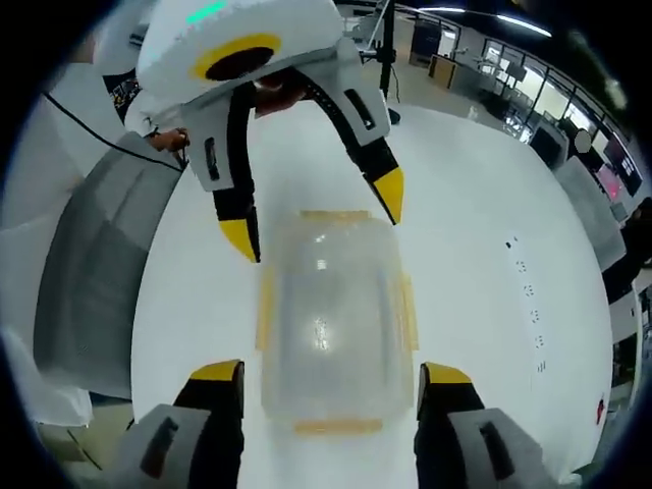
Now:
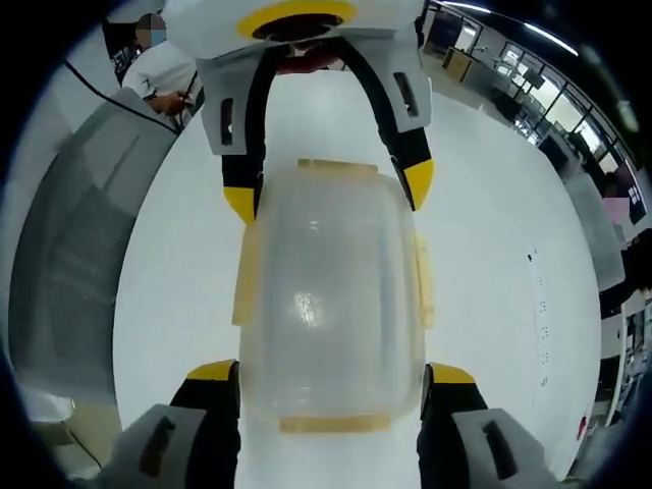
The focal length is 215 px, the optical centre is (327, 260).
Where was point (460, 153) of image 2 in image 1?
[434, 162]
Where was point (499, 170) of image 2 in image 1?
[477, 171]
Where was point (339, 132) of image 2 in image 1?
[317, 162]
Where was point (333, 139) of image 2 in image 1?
[312, 168]
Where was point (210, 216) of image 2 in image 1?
[212, 244]
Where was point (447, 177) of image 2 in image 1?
[419, 187]
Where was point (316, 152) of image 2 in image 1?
[297, 182]
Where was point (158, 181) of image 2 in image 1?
[167, 217]
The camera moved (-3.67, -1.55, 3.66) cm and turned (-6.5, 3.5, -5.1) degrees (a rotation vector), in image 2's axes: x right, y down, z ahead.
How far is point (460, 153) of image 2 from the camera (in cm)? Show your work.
Same point in image 1: (434, 162)
Lens distortion: too large to triangulate
Depth by eye ≈ 29.0 cm
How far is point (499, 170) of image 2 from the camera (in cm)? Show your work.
Same point in image 1: (477, 171)
Lens distortion: too large to triangulate
Depth by eye ≈ 29.4 cm
